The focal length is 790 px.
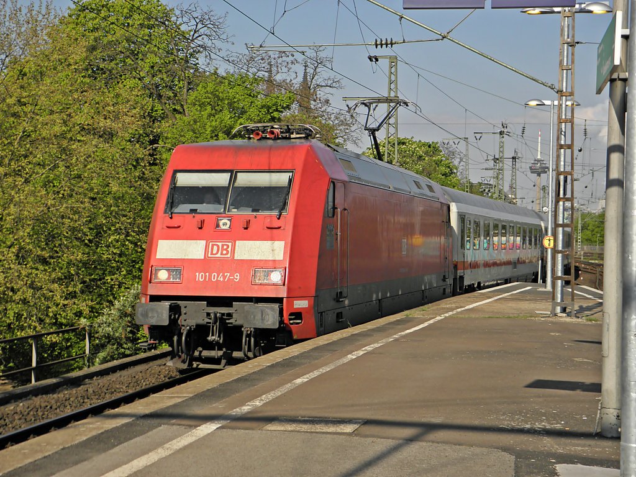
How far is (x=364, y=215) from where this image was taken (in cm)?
1498

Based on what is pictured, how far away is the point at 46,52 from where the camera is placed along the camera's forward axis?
74.6 feet

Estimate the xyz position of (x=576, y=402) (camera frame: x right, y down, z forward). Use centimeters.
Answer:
(262, 166, 805)

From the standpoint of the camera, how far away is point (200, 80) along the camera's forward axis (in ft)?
130

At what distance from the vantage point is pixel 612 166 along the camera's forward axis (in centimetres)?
680

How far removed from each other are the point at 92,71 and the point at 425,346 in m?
32.4

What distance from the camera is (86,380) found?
551 inches

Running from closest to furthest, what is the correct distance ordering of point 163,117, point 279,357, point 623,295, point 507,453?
point 623,295 < point 507,453 < point 279,357 < point 163,117

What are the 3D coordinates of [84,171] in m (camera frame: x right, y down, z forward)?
(-6.85, -1.98, 23.31)

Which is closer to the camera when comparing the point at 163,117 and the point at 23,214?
the point at 23,214

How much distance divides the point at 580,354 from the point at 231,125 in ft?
75.5

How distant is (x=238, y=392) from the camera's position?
28.1ft

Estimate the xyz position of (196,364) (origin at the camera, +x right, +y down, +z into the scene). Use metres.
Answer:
(-1.97, 2.05, 12.88)

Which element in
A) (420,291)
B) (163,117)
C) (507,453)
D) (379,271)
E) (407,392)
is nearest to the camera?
(507,453)

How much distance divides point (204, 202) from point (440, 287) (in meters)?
11.4

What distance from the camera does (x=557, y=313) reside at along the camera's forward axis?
1719 centimetres

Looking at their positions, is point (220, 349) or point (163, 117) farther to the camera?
point (163, 117)

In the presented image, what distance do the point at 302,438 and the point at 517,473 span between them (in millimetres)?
1798

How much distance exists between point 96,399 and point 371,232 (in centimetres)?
605

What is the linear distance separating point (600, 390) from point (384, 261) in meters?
8.07

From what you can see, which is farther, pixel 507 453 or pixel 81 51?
pixel 81 51

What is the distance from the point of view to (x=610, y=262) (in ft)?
22.4

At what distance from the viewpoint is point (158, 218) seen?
1283 cm
